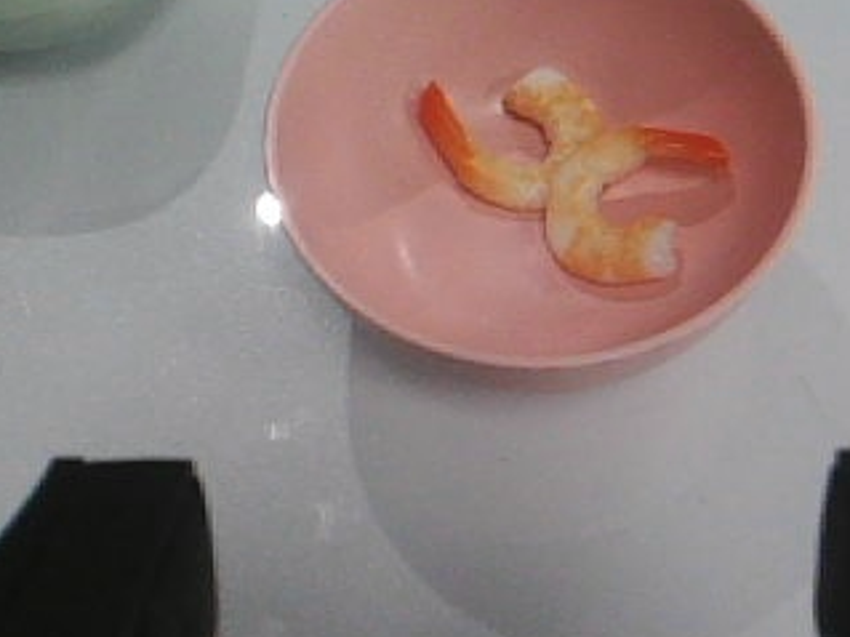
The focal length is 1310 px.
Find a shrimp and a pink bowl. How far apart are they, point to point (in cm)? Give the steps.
Shrimp: pixel (606, 251), depth ≈ 34.8 cm
Pink bowl: pixel (670, 46), depth ≈ 36.0 cm
Offset across the image ≈ 5.9 cm
Depth offset = 36.0 - 34.8 = 1.2 cm
Straight-line distance = √(offset across the image² + depth offset²) = √(5.9² + 1.2²) = 6.0 cm
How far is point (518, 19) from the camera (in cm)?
36.9
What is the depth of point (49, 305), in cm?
36.5
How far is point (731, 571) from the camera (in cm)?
31.9
